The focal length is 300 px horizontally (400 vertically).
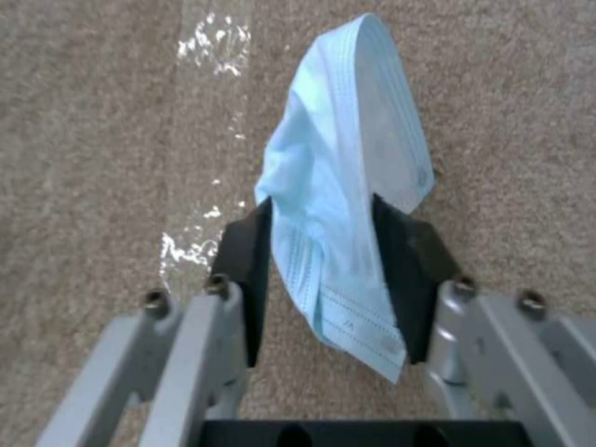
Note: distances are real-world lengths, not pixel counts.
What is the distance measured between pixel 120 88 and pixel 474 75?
0.192 metres

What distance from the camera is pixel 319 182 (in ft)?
0.433

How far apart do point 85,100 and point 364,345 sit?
0.172 metres

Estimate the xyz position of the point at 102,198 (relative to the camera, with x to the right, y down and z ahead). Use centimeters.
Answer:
(-10.2, -1.0, 15.7)

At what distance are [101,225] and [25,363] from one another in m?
0.058

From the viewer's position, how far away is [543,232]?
0.496 feet

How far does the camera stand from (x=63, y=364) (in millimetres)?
143

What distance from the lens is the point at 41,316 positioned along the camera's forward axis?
147mm

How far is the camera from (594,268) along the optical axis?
0.480 feet

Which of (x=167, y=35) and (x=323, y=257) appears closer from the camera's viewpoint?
(x=323, y=257)

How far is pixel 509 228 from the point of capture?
153 millimetres

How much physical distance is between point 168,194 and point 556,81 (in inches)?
8.26

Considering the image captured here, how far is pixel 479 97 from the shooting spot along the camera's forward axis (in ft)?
0.527

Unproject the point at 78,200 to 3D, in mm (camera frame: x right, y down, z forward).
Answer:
(-115, -9, 157)

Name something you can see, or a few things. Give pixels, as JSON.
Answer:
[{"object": "pale blue mask", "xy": [348, 155]}]

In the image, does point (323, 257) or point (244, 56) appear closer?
point (323, 257)

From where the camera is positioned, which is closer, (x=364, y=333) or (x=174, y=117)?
(x=364, y=333)

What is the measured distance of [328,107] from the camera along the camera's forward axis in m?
0.124
